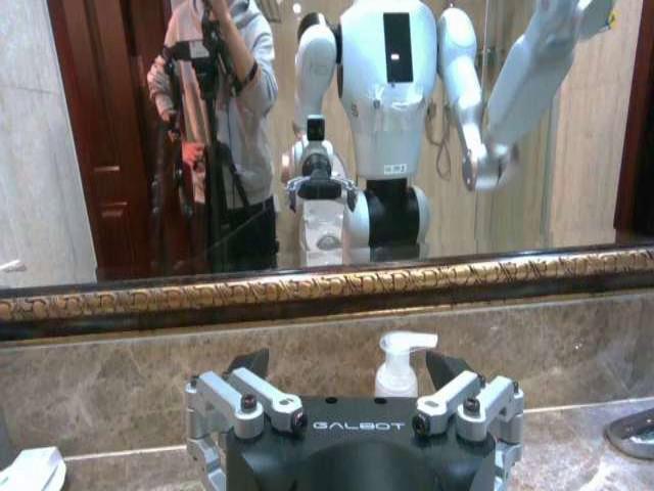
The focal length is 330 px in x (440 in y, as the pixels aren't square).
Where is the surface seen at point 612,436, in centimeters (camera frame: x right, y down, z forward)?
(23.2, 11.7, 27.4)

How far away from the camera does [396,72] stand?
0.58 m

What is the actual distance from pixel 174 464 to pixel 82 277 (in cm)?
78.7

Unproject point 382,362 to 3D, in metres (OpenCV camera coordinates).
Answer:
(0.047, 0.078, 0.301)

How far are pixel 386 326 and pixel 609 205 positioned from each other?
1.70 metres

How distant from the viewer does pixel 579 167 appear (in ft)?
5.33

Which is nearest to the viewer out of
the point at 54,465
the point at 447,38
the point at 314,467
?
the point at 314,467

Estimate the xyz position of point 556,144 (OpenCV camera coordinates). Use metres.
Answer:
(1.196, -0.404, 1.765)

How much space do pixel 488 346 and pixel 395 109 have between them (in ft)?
1.26

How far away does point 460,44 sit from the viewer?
0.62m

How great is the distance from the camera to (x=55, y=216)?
81.4 cm

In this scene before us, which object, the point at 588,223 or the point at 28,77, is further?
the point at 588,223

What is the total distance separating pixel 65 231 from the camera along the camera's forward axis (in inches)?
33.33

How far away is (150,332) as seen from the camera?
287mm

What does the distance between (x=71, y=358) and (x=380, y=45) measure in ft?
1.78

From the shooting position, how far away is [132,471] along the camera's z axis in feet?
0.99

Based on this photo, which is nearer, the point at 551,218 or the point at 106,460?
the point at 106,460

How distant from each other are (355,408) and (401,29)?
22.84 inches

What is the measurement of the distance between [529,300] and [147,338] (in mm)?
331

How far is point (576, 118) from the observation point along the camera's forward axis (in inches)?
64.37

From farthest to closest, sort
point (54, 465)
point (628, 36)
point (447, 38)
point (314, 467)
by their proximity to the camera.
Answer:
point (628, 36) → point (447, 38) → point (54, 465) → point (314, 467)

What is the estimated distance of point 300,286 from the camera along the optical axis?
0.28m
